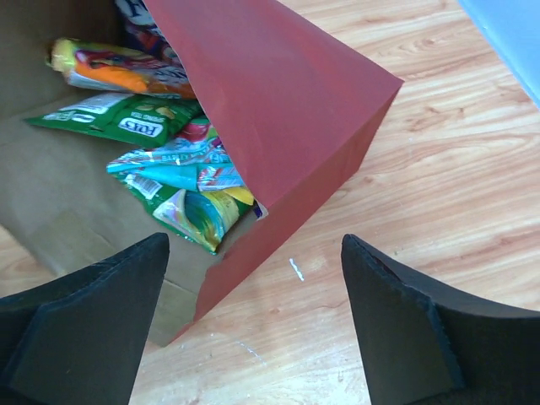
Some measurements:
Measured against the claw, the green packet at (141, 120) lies left.
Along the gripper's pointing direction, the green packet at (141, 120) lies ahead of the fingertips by 158 mm.
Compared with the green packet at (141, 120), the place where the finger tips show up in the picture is lower.
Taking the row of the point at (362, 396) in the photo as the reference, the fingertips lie above it.
